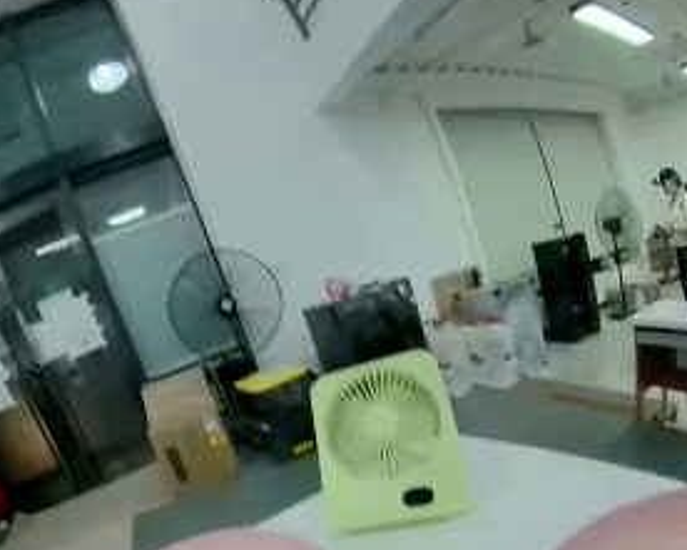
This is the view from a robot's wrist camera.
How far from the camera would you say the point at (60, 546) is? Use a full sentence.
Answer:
In camera coordinates, the point at (60, 546) has a depth of 167 cm.
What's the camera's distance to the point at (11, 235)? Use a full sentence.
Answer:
The range from the camera to the point at (11, 235) is 278 cm.
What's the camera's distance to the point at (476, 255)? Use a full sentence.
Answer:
Looking through the camera, the point at (476, 255) is about 453 cm away.
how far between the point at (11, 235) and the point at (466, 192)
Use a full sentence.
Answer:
Going straight from the point at (11, 235) to the point at (466, 192) covers 473 cm.
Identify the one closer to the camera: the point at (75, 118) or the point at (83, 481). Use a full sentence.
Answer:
Between the point at (75, 118) and the point at (83, 481), the one closer to the camera is the point at (83, 481).
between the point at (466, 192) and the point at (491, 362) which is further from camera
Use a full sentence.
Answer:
In this photo, of the point at (466, 192) and the point at (491, 362), the more distant one is the point at (466, 192).
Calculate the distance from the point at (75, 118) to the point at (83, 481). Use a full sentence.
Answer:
The point at (75, 118) and the point at (83, 481) sit about 359 cm from each other.
